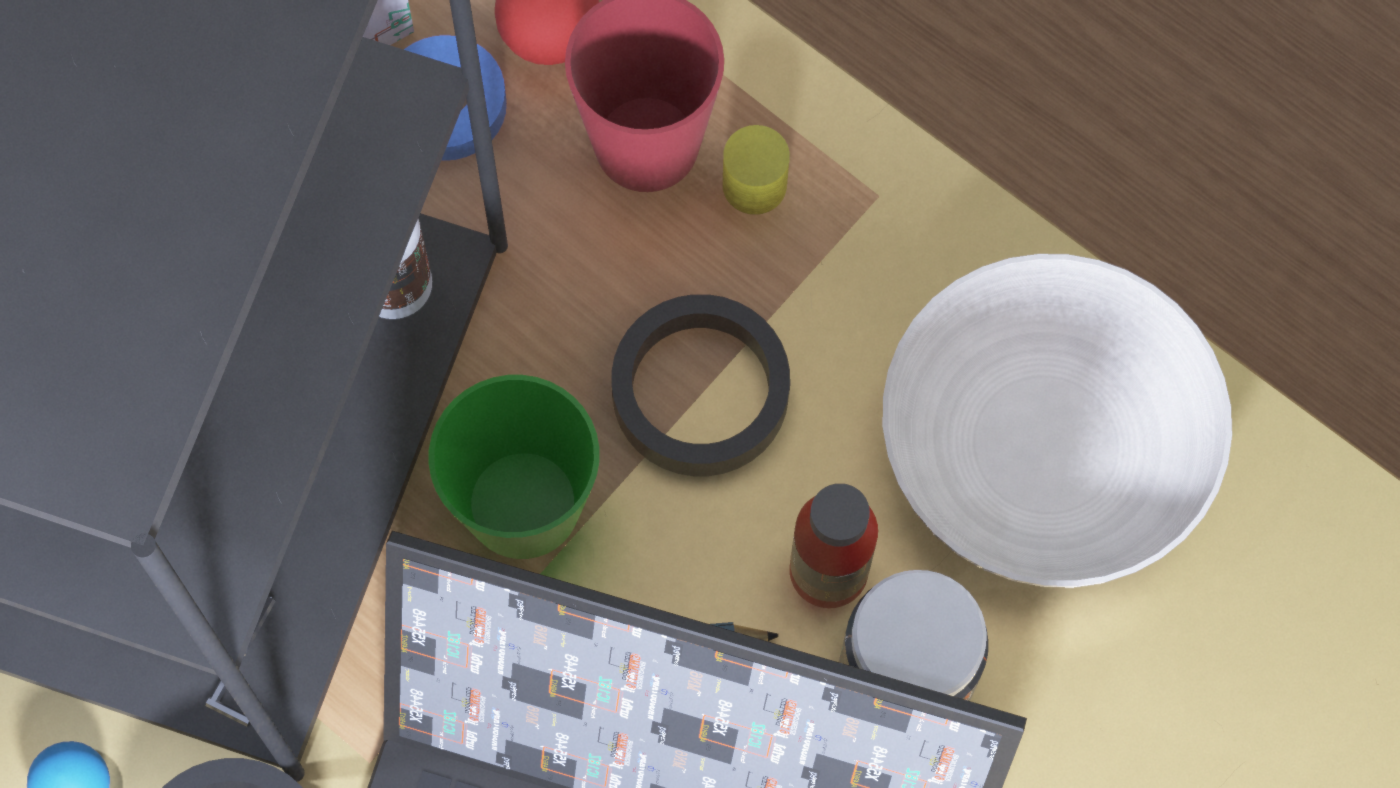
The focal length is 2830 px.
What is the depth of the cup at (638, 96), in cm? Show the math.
Real span ≈ 7.9 cm
Edges: (573, 96), (716, 96)
Span in the image = 716 - 573 = 143 px
Depth = focal length * real span / span in the image = 2830 * 7.9 / 143 = 156.3 cm
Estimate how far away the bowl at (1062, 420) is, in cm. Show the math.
Real span ≈ 18.7 cm
Edges: (883, 420), (1230, 420)
Span in the image = 1230 - 883 = 347 px
Depth = focal length * real span / span in the image = 2830 * 18.7 / 347 = 152.5 cm
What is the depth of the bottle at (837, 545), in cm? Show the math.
Real span ≈ 4.2 cm
Edges: (793, 537), (873, 553)
Span in the image = sqrt((873 - 793)^2 + (553 - 537)^2) = 82 px
Depth = focal length * real span / span in the image = 2830 * 4.2 / 82 = 145.0 cm
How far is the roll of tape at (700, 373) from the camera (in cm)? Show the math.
Real span ≈ 10.3 cm
Edges: (700, 294), (700, 475)
Span in the image = 475 - 294 = 181 px
Depth = focal length * real span / span in the image = 2830 * 10.3 / 181 = 161.0 cm
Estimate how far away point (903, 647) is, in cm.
143.5
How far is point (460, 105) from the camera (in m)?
1.386
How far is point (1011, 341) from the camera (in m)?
1.578
